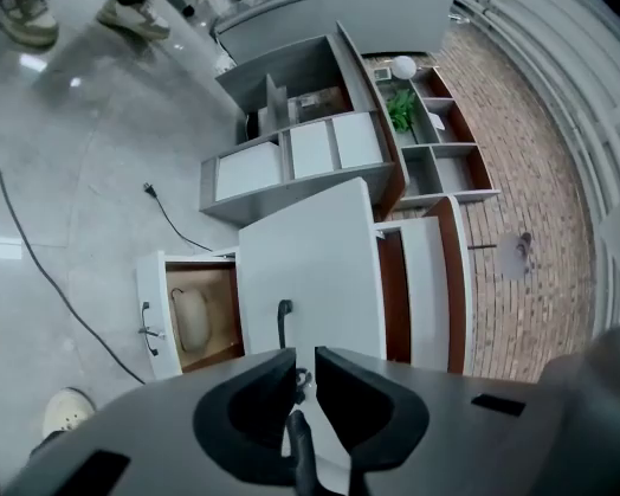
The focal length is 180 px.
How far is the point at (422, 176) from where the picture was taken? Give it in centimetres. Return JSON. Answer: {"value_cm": 81.8}
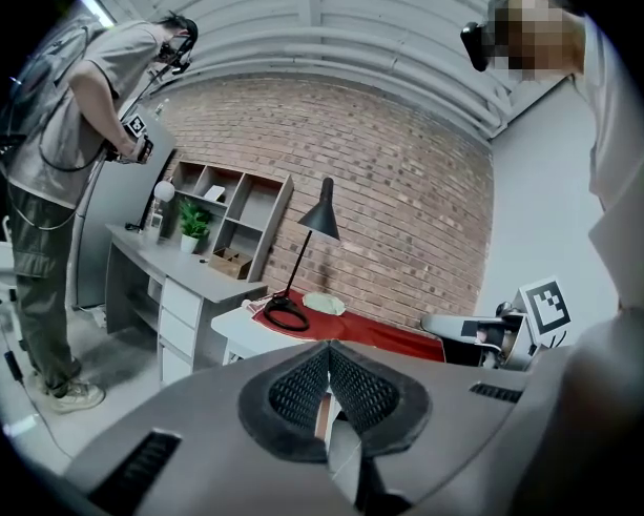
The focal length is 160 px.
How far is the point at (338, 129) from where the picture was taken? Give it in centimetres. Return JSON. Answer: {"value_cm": 93.1}
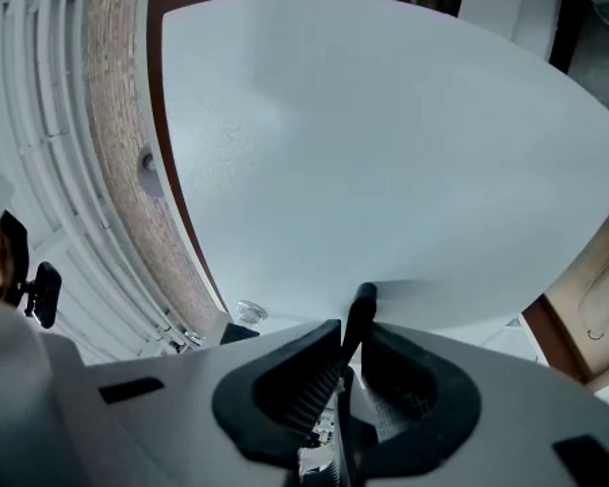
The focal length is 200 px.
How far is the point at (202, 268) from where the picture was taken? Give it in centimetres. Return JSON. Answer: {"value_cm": 23.3}
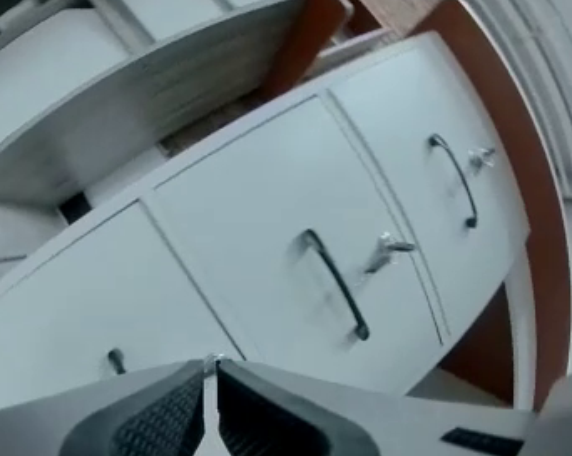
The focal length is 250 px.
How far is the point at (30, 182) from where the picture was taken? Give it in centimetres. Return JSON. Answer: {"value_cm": 32.6}
